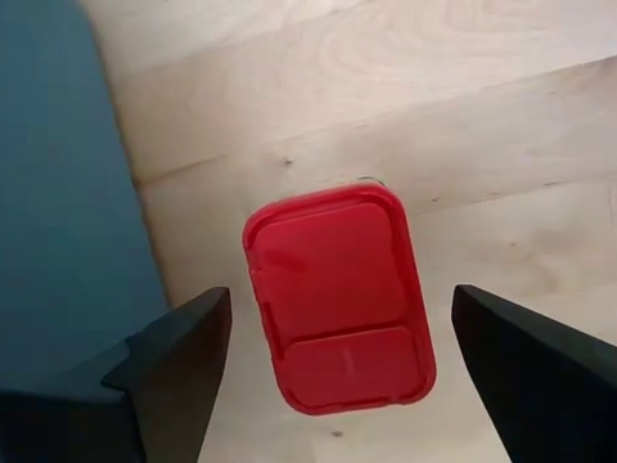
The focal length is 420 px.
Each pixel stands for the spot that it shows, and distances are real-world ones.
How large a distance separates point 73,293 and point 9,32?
9.4 centimetres

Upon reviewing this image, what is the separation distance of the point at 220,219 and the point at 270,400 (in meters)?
0.102

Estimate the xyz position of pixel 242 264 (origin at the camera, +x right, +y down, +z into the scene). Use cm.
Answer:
(-3.4, 1.7, 21.3)

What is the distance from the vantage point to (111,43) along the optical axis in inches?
8.03

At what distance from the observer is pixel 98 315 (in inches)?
6.01

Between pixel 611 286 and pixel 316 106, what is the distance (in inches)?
6.24

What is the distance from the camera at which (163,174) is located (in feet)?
0.694

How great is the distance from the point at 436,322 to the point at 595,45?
0.454 feet

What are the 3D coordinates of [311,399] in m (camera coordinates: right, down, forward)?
(0.001, 0.053, 0.131)

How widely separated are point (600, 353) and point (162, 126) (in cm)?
19.8

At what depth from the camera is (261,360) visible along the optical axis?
0.724 ft

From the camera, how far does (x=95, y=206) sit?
0.554 ft

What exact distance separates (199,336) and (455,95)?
0.522 ft

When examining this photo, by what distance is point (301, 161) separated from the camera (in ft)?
0.661

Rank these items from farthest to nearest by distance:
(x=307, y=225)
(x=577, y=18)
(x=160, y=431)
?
(x=577, y=18), (x=307, y=225), (x=160, y=431)

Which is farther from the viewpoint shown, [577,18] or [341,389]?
[577,18]

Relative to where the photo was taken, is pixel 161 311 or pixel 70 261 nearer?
pixel 70 261

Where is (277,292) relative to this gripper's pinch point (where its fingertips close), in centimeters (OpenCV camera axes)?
(-1.7, -0.1, 1.9)

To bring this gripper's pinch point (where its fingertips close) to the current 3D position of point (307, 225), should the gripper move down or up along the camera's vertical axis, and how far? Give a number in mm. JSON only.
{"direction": "up", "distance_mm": 22}

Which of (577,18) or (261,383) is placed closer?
(577,18)

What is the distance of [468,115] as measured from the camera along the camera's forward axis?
0.188 m

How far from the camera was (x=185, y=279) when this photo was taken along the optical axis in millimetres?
219

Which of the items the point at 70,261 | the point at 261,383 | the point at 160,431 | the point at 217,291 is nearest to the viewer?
the point at 160,431

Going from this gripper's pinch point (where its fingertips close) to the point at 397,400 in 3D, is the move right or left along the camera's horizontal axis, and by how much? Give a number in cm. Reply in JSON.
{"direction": "right", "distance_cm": 2.0}

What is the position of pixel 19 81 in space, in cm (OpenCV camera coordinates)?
(-10.1, -5.2, 14.1)

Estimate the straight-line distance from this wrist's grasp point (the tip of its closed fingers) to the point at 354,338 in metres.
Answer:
0.022

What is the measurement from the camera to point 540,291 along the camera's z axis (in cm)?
19.6
